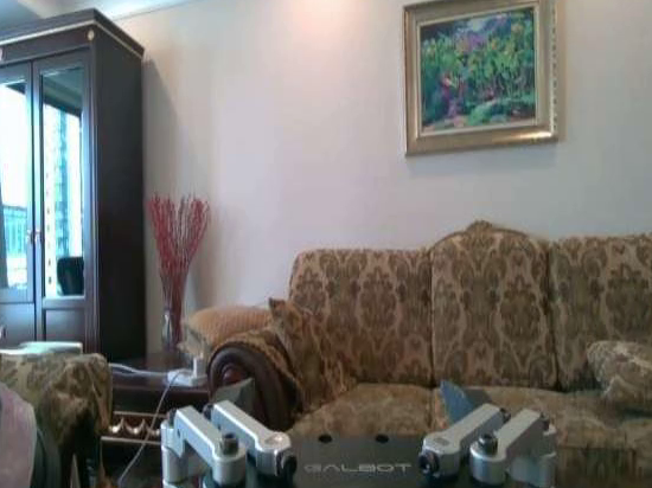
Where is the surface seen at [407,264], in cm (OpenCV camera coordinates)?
(41.0, 8.0, 194.9)

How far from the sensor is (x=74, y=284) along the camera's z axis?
234.9cm

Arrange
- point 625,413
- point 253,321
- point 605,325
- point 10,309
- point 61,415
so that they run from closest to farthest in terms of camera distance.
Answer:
point 61,415 → point 625,413 → point 605,325 → point 253,321 → point 10,309

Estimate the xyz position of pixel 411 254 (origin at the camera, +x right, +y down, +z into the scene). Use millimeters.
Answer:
(440, 40, 1980)

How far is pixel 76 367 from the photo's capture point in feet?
3.67

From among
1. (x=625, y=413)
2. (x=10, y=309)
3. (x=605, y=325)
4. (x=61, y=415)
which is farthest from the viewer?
(x=10, y=309)

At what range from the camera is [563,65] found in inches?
80.94

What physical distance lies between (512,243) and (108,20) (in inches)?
100.00

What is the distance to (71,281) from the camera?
235.4cm

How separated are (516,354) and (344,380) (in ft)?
2.54

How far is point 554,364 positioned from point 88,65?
2.79 m

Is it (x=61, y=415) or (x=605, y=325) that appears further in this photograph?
(x=605, y=325)

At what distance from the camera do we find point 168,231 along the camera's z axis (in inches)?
94.92

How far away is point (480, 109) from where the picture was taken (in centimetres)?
214.9

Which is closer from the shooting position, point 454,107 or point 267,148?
point 454,107

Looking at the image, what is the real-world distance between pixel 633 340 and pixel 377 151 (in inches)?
55.25

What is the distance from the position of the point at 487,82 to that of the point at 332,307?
4.141 ft

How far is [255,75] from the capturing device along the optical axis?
2.52 meters

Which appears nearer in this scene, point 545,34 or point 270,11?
point 545,34

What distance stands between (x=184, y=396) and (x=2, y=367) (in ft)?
2.04

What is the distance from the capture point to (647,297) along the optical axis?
5.280ft

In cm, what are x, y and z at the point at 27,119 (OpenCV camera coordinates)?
(-188.1, -59.1, 243.0)

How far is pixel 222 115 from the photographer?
101.14 inches
